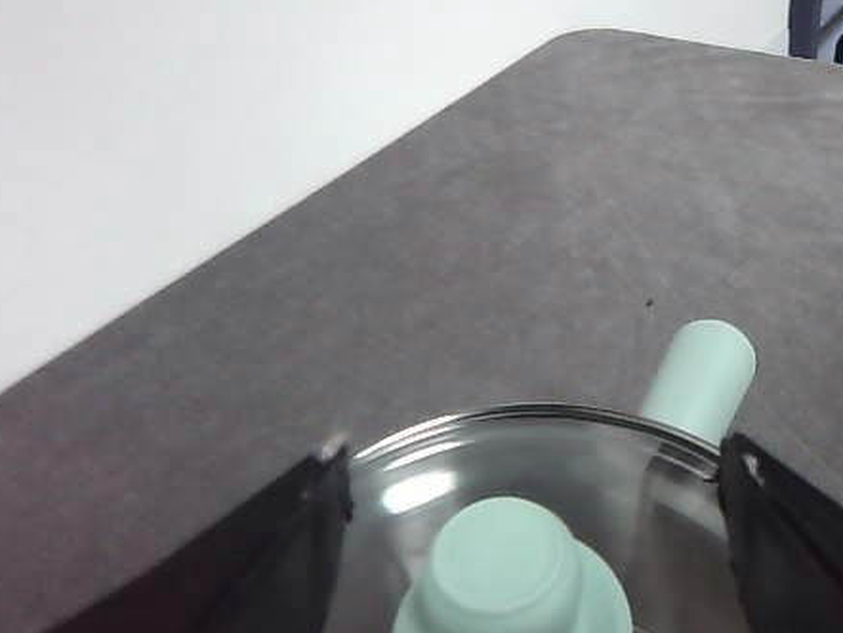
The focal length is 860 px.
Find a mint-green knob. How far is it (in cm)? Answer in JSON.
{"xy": [514, 618], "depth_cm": 16.1}
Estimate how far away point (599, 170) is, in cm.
64.9
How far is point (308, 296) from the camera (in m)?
0.55
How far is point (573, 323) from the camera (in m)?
0.51
